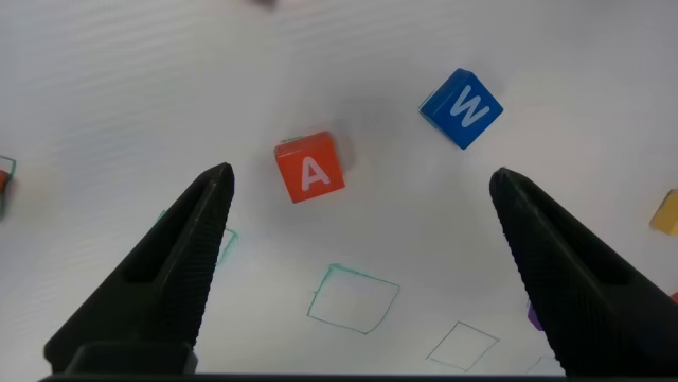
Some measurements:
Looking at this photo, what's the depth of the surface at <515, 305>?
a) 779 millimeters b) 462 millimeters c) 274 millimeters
c)
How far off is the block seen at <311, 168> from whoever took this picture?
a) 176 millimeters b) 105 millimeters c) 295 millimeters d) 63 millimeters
a)
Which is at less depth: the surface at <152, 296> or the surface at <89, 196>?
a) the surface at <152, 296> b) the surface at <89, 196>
a)
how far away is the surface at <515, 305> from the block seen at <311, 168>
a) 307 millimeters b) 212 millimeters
b)
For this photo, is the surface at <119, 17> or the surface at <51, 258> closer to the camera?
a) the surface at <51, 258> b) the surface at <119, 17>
b)
